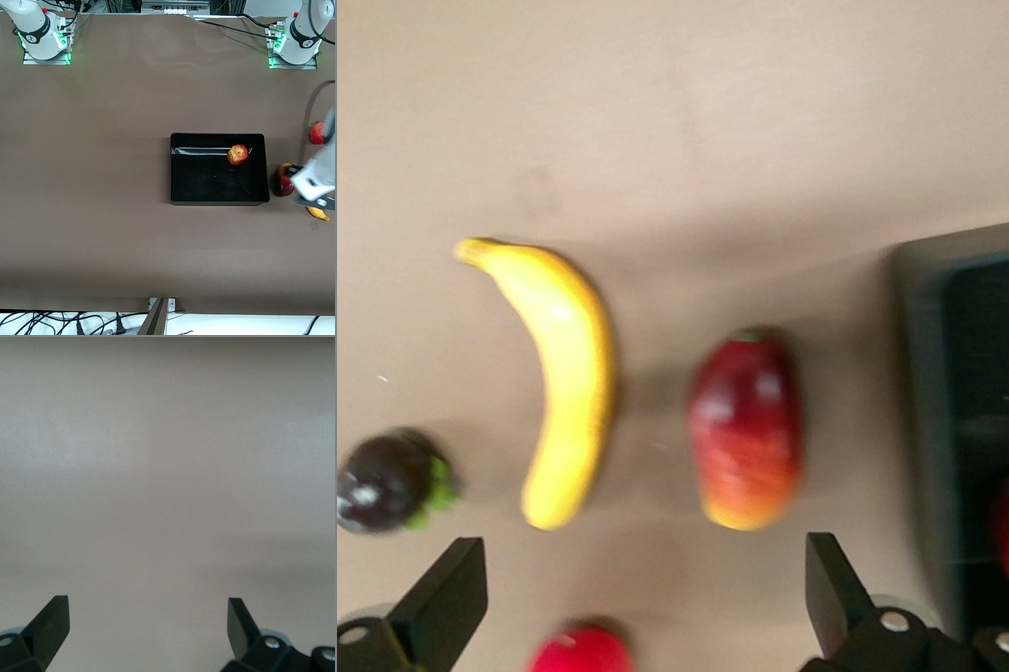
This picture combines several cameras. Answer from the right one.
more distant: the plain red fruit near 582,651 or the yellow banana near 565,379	plain red fruit
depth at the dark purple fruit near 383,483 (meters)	0.326
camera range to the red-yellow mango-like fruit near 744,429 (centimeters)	28.3
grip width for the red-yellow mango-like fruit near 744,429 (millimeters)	62
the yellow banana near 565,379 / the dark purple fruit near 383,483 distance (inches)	5.2
